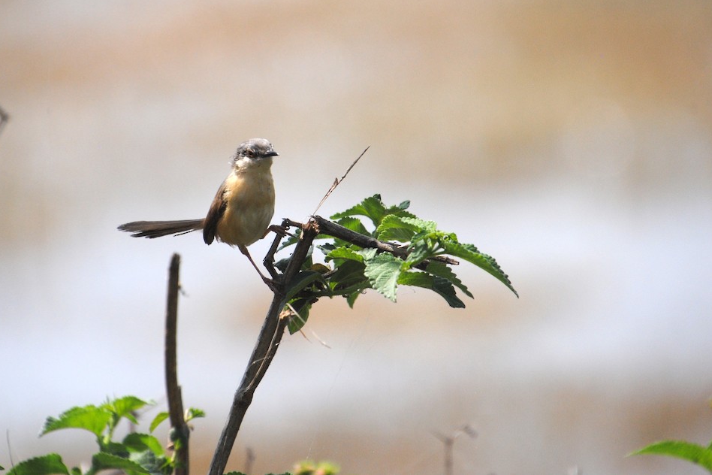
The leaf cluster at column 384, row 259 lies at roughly 24.4 inches from the camera.
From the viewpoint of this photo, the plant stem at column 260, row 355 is 24.9 inches away.
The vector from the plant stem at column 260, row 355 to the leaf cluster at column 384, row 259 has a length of 3.4 inches.
